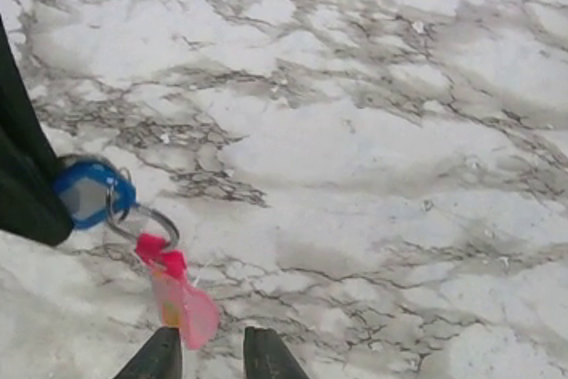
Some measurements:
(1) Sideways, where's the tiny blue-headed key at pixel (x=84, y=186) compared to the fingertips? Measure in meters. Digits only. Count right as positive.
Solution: -0.040
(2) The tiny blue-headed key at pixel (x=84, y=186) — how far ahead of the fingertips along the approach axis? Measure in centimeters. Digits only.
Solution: 6.0
